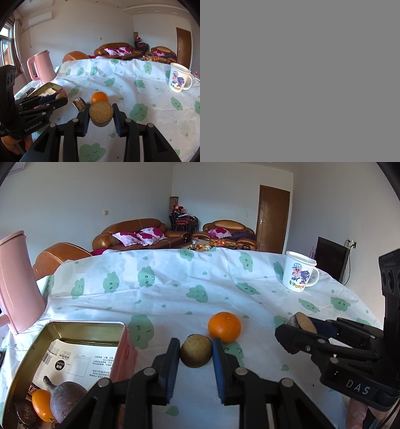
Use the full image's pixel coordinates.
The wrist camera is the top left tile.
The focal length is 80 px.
Question: What's the front-to-back distance from the surface at x=151, y=139 to the pink kettle @ x=41, y=67, relative to the camera?
Answer: approximately 334 millimeters

Question: Compute the depth of the surface at x=58, y=88 in camera coordinates.
Answer: approximately 282 millimeters

Question: The surface at x=103, y=51 is how far from the pink kettle @ x=41, y=67?
Answer: approximately 2360 millimeters

Question: Say how far the surface at x=58, y=88 is from the surface at x=151, y=139.
Answer: approximately 326 millimeters

Question: Which is nearer in depth, the surface at x=92, y=41 or the surface at x=91, y=146?
Answer: the surface at x=91, y=146

